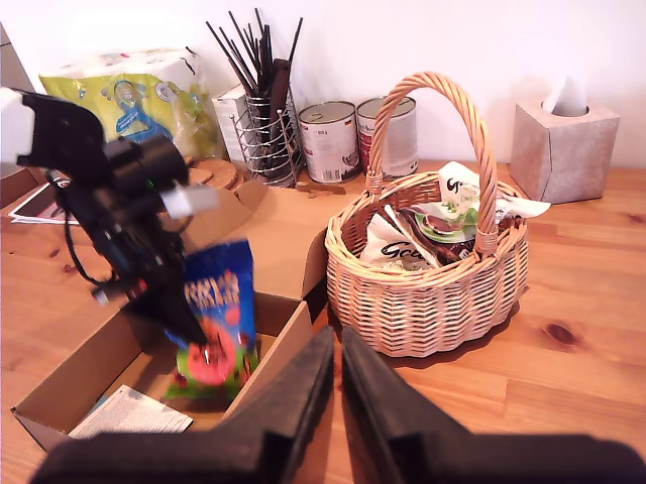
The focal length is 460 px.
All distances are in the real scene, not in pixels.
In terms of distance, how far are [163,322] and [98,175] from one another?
0.485ft

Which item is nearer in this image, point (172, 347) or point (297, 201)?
point (172, 347)

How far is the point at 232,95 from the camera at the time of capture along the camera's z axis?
803 mm

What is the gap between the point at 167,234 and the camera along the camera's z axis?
16.90 inches

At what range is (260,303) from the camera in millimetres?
515

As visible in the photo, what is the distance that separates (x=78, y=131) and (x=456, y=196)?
361 millimetres

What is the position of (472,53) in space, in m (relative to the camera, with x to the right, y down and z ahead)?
(0.227, -0.302, 0.726)

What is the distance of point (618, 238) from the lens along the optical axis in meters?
0.60

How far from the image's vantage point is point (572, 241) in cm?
60.6

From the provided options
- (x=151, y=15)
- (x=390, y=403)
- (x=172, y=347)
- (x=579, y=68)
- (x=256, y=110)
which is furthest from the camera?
(x=151, y=15)

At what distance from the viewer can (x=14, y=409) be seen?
0.40m

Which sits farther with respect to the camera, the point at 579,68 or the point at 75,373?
the point at 579,68

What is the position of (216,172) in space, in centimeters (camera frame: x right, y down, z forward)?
(-20.6, -13.0, 83.0)

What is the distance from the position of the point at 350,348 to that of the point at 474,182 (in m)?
0.40

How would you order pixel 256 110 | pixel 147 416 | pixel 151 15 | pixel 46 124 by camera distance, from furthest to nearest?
pixel 151 15, pixel 256 110, pixel 147 416, pixel 46 124

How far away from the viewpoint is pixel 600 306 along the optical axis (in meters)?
0.51

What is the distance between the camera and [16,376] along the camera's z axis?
21.26 inches

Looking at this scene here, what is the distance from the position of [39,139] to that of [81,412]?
0.28m

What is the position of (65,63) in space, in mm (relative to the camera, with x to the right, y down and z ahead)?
(-587, -403, 1016)

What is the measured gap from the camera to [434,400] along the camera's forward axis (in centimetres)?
43.7

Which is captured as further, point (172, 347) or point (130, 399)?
point (172, 347)

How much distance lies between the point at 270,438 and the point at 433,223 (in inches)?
16.26
